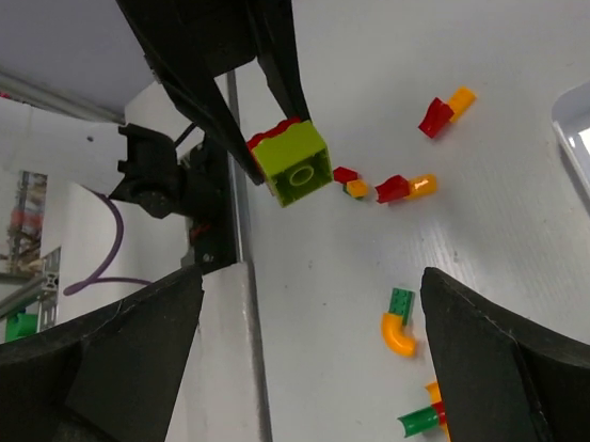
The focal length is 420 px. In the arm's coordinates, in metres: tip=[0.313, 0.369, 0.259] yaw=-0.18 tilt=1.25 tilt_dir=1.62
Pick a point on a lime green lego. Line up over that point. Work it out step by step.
Lime green lego: pixel (293, 161)
Where the gripper would land: (493, 320)
Offset right in the image ≈ -0.024 m
Offset up in the image ≈ 0.057 m
Image right, in the arm's axes = (cos(yaw), sin(yaw)) = (cos(-0.18), sin(-0.18)) = (0.984, -0.179)
Image up, in the arm's axes = (-sin(yaw), cos(yaw)) = (0.179, 0.984)
Move = offset right * image right + offset up * image up = -0.024 * (0.984, -0.179) + 0.057 * (0.179, 0.984) = (-0.013, 0.060) m
Goal = tip + move = (0.313, 0.369) + (-0.013, 0.060) = (0.300, 0.429) m
Length of the move = sqrt((-0.013)^2 + 0.060^2) = 0.061 m
Lined up before moving (within 0.02 m)? 0.061 >= 0.02, so no
